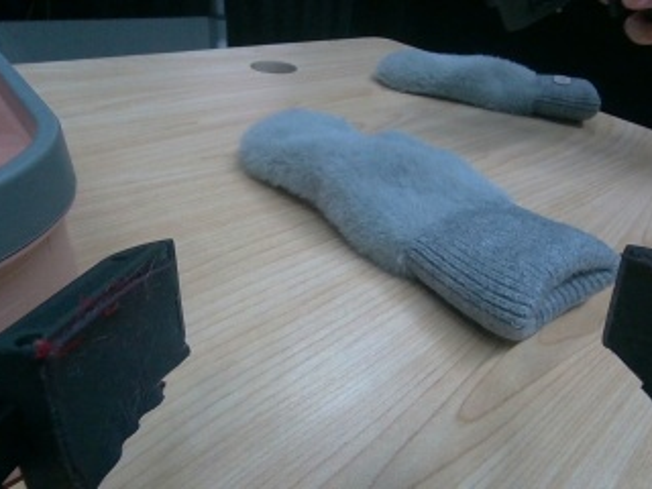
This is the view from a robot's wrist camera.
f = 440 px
| measured depth of the spot at pixel (477, 386) | 16.4 cm |
| measured depth of the spot at pixel (561, 469) | 13.9 cm |
| measured depth of the spot at pixel (487, 379) | 16.7 cm |
| measured depth of the spot at pixel (473, 322) | 19.1 cm |
| measured depth of the spot at pixel (569, 316) | 19.8 cm |
| measured depth of the spot at pixel (131, 186) | 26.2 cm |
